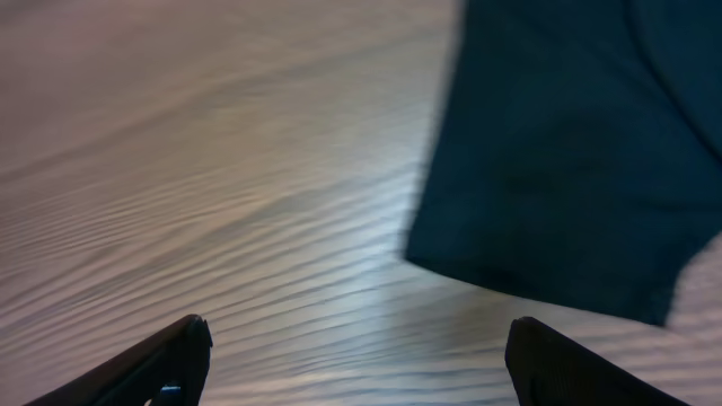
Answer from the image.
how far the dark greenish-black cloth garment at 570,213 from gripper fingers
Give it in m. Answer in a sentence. Right now, the dark greenish-black cloth garment at 570,213 is 0.169 m from the gripper tips.
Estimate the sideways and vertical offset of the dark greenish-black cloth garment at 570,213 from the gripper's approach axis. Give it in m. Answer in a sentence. The alignment correction needed for the dark greenish-black cloth garment at 570,213 in the tool frame is 0.121 m right and 0.022 m down.
